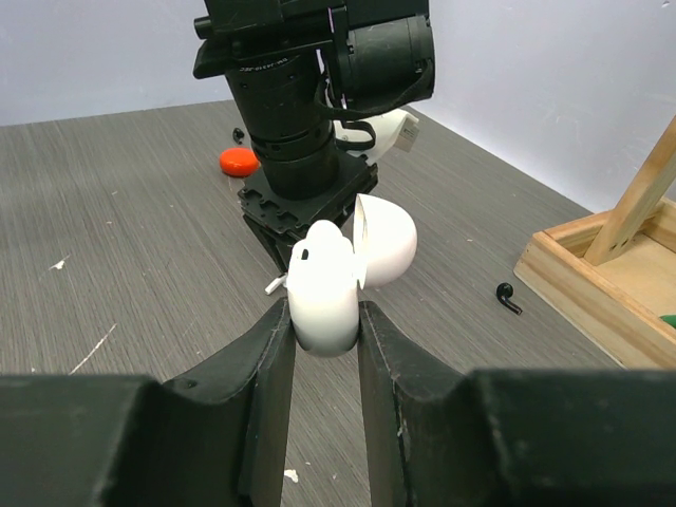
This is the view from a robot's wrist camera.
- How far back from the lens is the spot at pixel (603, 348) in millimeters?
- approx. 363 millimetres
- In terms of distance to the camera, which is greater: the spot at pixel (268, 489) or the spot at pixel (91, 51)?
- the spot at pixel (91, 51)
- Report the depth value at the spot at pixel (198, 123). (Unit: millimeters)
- approx. 619 millimetres
